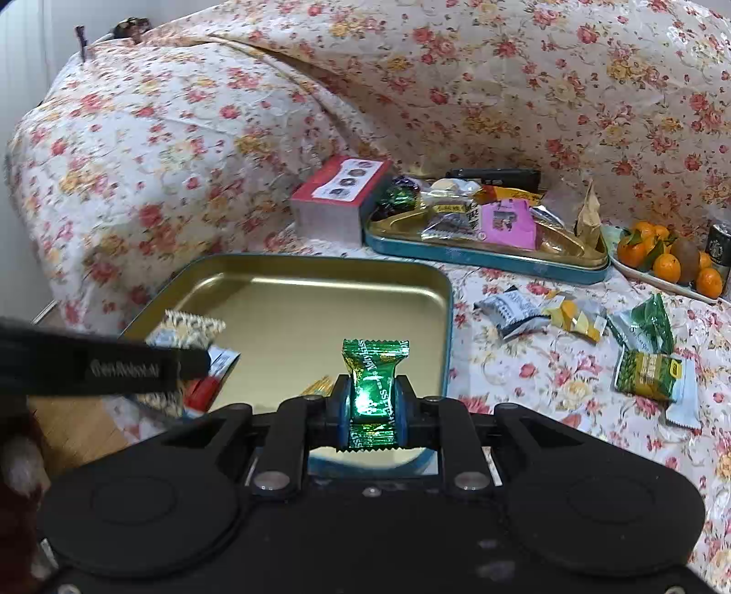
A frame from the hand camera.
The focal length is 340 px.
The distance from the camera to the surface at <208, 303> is 36 centimeters.
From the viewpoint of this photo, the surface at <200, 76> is 35 centimeters away.
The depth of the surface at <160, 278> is 33 centimeters.
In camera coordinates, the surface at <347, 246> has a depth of 43 centimeters.
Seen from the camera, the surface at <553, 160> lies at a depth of 42 centimeters.
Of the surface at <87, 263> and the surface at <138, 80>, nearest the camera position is the surface at <87, 263>.
